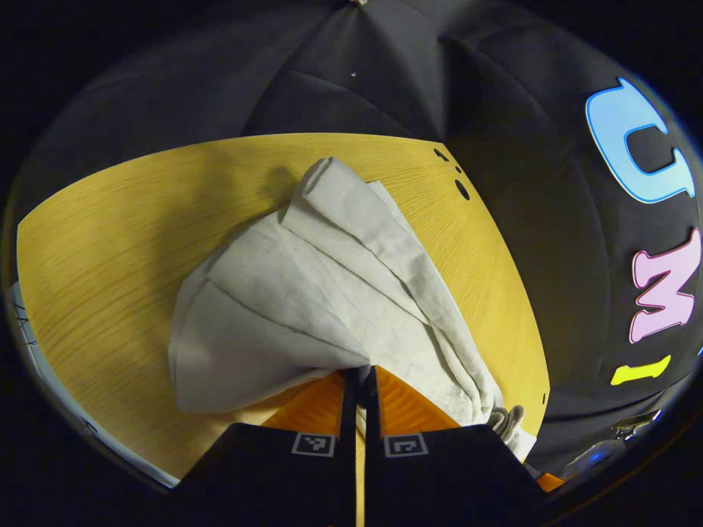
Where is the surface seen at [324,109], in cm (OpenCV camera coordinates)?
(-6.9, -41.8, 46.2)

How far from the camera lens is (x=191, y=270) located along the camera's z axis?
108mm

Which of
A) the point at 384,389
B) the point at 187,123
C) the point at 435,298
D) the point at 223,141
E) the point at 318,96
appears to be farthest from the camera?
the point at 318,96

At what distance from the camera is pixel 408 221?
25.5cm

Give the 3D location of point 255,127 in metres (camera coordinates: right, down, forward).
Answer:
(-0.217, -0.343, 0.425)

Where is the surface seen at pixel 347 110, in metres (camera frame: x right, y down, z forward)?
(-0.016, -0.426, 0.480)

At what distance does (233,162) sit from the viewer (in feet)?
0.450

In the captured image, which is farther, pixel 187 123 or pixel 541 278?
pixel 541 278

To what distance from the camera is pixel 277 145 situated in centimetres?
16.8

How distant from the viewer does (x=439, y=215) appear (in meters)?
0.323

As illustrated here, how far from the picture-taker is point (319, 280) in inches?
5.86

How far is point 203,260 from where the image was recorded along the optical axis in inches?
4.47

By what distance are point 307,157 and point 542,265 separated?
647mm

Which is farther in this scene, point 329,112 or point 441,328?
point 329,112

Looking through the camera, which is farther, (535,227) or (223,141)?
(535,227)

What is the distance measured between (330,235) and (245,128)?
0.455 metres

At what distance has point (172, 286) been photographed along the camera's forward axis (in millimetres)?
99

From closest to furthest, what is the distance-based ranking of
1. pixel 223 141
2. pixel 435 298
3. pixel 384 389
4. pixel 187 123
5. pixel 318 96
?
1. pixel 384 389
2. pixel 223 141
3. pixel 435 298
4. pixel 187 123
5. pixel 318 96

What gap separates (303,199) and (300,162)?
5.2 cm

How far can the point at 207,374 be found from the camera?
3.66 inches

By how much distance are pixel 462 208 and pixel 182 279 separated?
17.71 inches

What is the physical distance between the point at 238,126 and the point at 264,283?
46.6 centimetres

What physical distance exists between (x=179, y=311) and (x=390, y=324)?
5.65 inches
